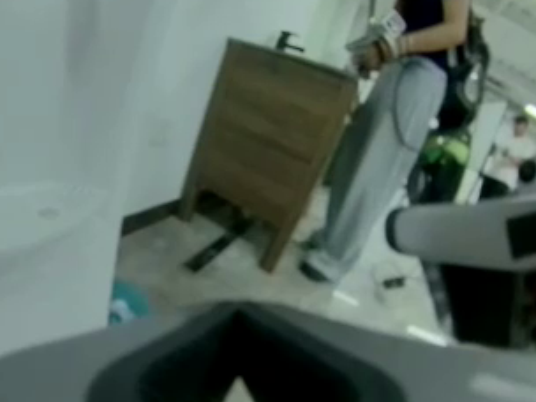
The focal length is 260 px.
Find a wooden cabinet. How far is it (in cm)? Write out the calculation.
Pixel: (268, 136)
Endpoints: (199, 134), (319, 175)
Size in pixels = sqrt((319 - 199)^2 + (175 - 134)^2) = 127 px
Actual size: about 45.1 cm
Distance from the camera = focal length * actual size / size in pixels = 260 * 45.1 / 127 = 92.3 cm
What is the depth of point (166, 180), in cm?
93.6
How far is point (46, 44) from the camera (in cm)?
15.9
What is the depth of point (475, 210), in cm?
9.5
